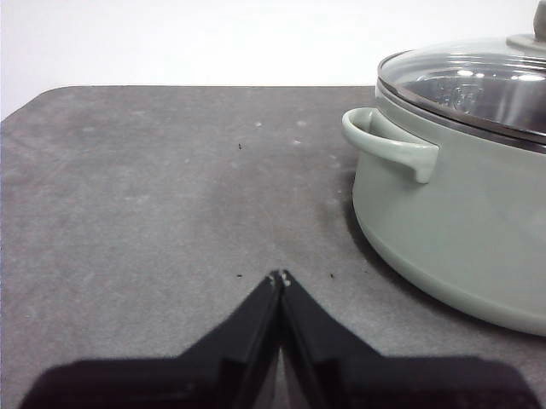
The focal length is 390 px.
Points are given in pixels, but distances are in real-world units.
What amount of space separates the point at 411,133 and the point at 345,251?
5.06 inches

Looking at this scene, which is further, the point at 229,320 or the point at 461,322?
the point at 461,322

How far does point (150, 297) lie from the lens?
11.15 inches

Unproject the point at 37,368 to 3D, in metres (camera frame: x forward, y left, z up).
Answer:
(0.234, 0.146, -0.099)

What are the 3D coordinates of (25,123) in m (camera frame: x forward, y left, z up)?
(0.557, 0.364, 0.116)

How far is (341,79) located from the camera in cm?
76.4

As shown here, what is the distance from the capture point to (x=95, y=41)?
689mm

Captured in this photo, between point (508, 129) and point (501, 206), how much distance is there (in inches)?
1.60

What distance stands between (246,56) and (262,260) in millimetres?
520

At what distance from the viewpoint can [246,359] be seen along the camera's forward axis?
0.254 ft

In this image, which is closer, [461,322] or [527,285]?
[527,285]

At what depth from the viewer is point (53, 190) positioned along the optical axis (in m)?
0.404

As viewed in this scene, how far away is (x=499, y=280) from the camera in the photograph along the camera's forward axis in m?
0.225

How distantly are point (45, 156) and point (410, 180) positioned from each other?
0.431 metres

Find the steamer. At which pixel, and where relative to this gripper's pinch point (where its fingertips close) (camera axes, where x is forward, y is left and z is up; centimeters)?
[461,221], offset (9.3, -10.6, 1.7)

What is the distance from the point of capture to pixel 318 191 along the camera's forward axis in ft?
1.360

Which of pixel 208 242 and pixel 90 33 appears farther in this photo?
pixel 90 33

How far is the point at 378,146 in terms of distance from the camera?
0.745 ft
